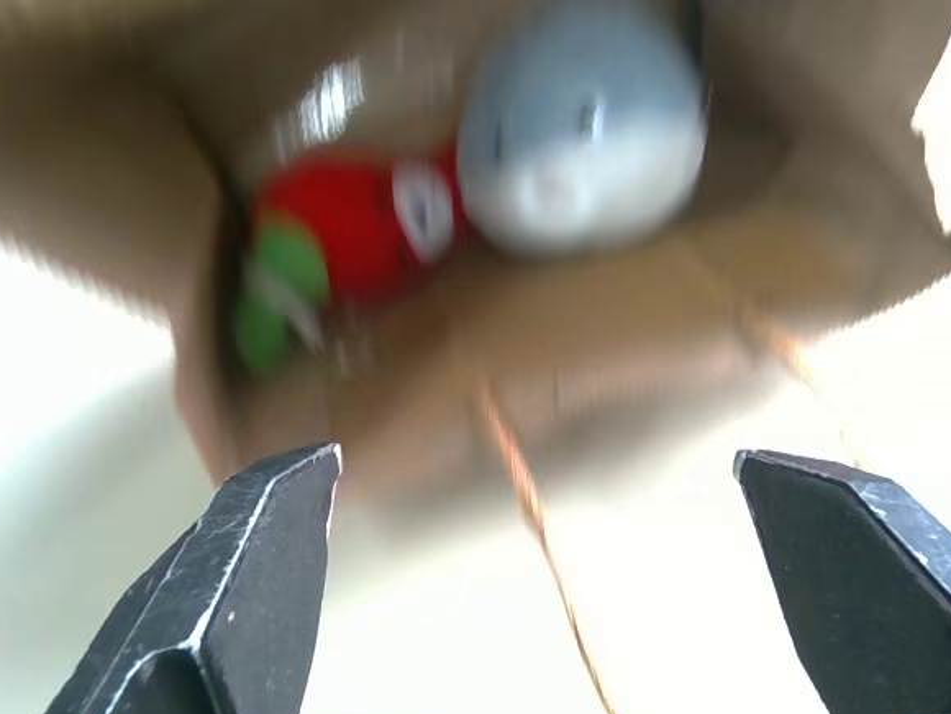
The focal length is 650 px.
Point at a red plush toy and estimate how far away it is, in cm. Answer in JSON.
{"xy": [325, 242], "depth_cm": 19.6}
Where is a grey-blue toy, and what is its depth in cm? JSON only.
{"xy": [584, 115], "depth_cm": 16.9}
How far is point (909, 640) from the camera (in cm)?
6.6
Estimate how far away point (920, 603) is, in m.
0.064
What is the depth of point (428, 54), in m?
0.197
